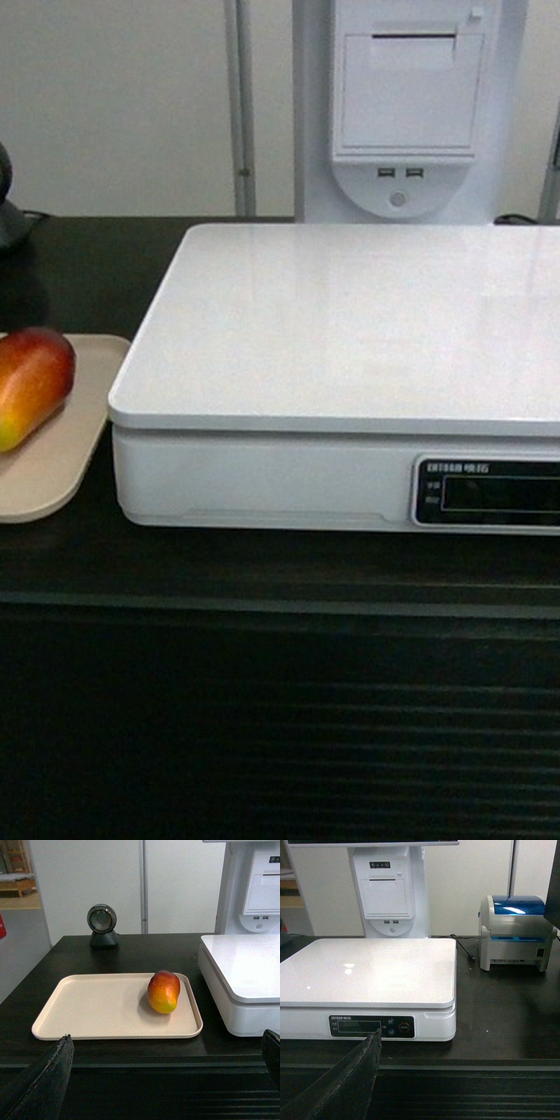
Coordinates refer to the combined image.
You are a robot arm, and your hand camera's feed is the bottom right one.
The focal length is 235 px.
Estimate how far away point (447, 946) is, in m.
0.54
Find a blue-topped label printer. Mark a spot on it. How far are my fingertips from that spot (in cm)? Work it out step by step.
Where the fingertips would meet: at (473, 1037), depth ≈ 10.1 cm
Blue-topped label printer: at (516, 930), depth ≈ 55.7 cm
Forward = object depth - fingertip depth = 55.7 - 10.1 = 45.6 cm
Right of the fingertips ≈ 14.2 cm
Down from the fingertips ≈ -15.3 cm
Distance = sqrt(forward^2 + right^2 + down^2) = sqrt(45.6^2 + 14.2^2 + (-15.3)^2) = 50.2 cm
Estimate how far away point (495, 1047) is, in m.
0.38
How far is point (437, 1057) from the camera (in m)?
0.36
